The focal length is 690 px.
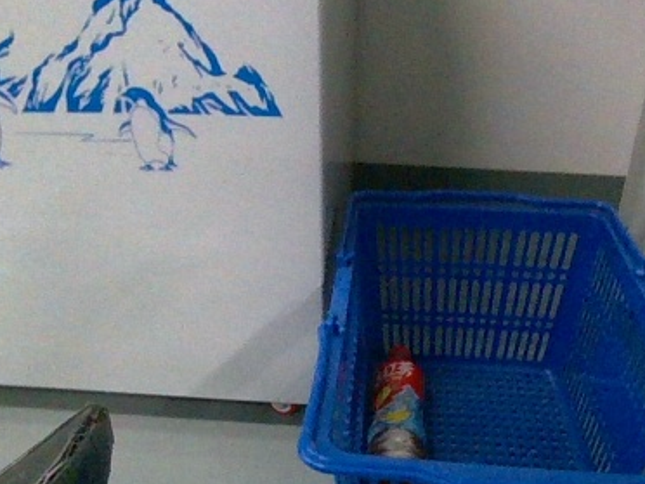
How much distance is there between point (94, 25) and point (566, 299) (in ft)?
2.095

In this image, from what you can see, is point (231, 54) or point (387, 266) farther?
point (387, 266)

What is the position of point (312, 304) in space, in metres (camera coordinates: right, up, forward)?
(-0.010, -0.068, 0.748)

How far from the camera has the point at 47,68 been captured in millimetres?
637

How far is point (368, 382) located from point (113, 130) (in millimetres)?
408

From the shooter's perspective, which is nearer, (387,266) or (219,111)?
(219,111)

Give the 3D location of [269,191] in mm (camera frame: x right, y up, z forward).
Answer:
(-52, 49, 684)

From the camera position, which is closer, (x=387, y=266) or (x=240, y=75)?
(x=240, y=75)

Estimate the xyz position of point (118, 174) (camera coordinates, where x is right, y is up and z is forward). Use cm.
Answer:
(-19.9, 6.6, 68.3)

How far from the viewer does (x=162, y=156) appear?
2.200ft

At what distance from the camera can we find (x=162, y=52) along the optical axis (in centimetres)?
62.1

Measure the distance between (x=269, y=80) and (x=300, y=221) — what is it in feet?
0.471

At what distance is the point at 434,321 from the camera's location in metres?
0.930

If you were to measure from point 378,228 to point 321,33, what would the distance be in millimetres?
312

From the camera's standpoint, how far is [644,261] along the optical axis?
0.709 metres

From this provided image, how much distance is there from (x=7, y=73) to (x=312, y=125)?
0.929ft

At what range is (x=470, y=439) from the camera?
82.8 cm

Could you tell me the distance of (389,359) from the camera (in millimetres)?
891

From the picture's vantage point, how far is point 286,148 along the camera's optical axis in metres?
0.661

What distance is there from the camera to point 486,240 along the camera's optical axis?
0.871 meters

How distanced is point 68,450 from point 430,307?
85.6 cm
